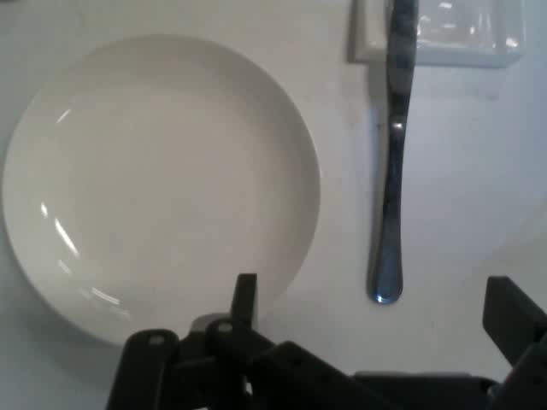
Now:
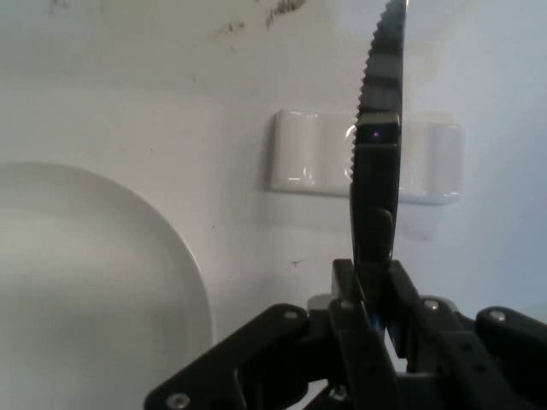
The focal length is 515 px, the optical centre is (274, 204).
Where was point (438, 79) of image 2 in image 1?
out of view
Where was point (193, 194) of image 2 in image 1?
[284, 66]
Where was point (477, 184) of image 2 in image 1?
[532, 47]
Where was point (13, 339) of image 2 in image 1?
[139, 196]
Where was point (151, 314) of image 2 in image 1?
[255, 171]
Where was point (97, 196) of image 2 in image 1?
[206, 65]
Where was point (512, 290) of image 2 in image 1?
out of view
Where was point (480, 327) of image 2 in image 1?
on the gripper
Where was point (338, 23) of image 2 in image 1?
out of view
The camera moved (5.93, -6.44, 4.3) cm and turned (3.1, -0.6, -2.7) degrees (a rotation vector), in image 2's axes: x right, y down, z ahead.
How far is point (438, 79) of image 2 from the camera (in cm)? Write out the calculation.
Match in image 1: out of view, so can't triangulate
Depth ≈ 30.2 cm
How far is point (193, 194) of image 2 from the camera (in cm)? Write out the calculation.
Match in image 1: (284, 66)
Lens distortion: small
Without the rotation = (284, 66) rotated by (-3.1, 0.6, 2.7) degrees = (295, 96)
Disparity in x = 295 - 193 = 102 px
Pixels from centre = 295 - 274 = 21 px
Depth = (focal length * move right - pixels from centre * move ahead) / disparity = (515 * 5.93 - 21 * 4.3) / 102 = (3053.95 - 90.3) / 102 = 2963.65 / 102 = 29.1 cm
